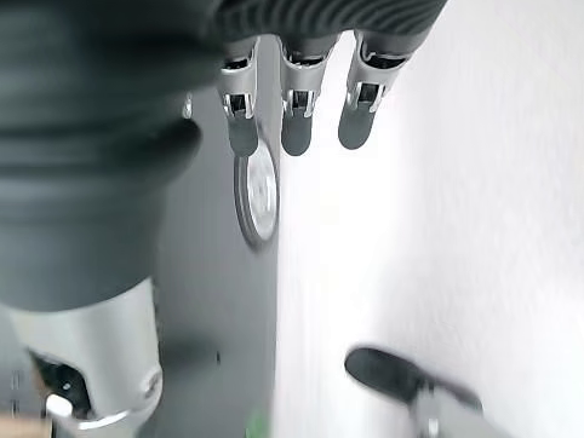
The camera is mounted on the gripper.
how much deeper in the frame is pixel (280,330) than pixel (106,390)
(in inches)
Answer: 20.5 inches.
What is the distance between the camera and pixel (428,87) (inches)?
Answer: 25.7 inches.
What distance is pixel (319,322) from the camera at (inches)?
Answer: 23.2 inches.
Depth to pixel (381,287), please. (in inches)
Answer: 23.1 inches.
